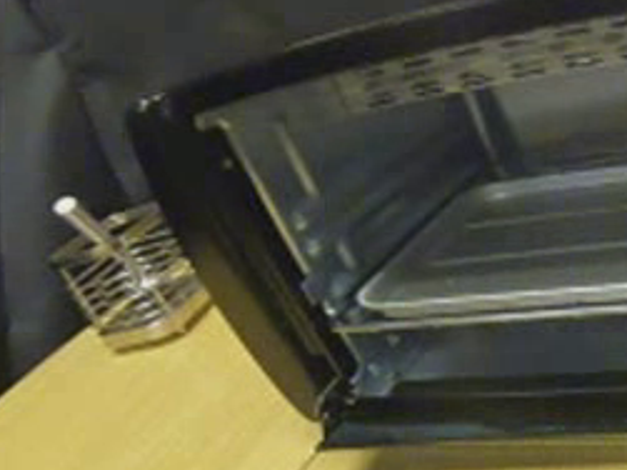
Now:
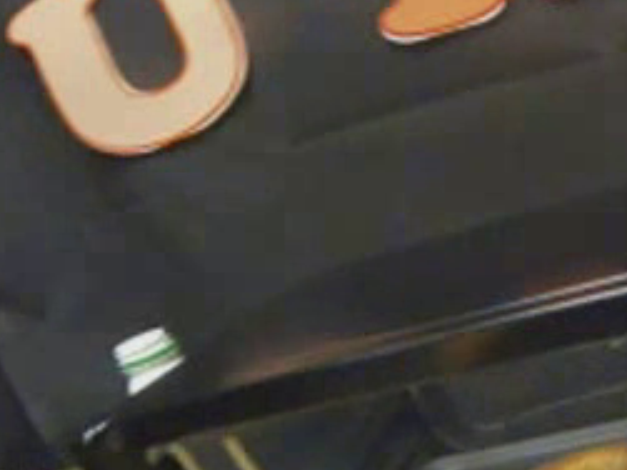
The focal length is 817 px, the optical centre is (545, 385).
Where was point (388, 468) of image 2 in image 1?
[439, 191]
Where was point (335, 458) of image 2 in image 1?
[385, 166]
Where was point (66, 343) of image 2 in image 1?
hidden
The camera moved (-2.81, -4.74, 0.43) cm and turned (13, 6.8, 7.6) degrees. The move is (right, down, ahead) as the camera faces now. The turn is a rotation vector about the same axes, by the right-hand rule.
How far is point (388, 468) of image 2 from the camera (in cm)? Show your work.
Match in image 1: (439, 191)
Lens distortion: too large to triangulate
Depth by eye: about 37.3 cm
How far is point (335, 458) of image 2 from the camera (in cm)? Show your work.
Match in image 1: (385, 166)
Lens distortion: too large to triangulate
Depth by eye: about 32.9 cm
